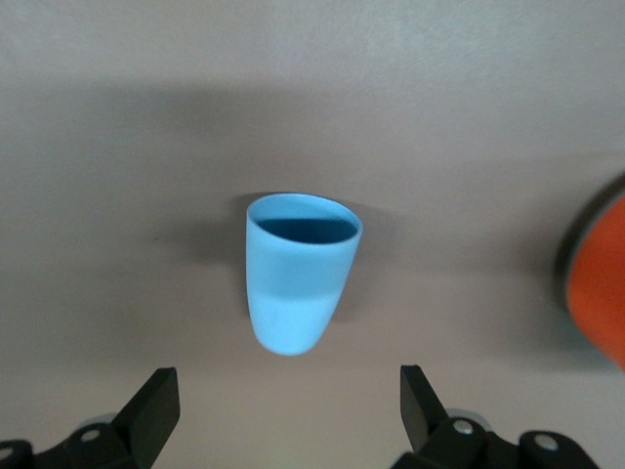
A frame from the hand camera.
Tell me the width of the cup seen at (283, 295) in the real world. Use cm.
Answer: 7.0 cm, roughly.
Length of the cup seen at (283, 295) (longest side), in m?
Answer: 0.119 m, roughly.
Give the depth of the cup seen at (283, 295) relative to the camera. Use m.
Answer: Roughly 0.249 m.
